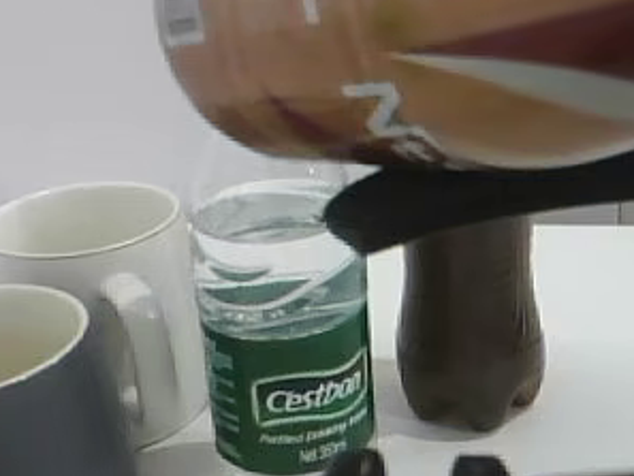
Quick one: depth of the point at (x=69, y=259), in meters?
0.404 m
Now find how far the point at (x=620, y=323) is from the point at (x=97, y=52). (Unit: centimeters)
34.9 cm
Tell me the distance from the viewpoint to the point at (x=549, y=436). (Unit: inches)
16.5 in
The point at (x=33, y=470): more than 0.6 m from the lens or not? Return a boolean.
false
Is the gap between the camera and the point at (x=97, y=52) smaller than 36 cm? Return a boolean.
false
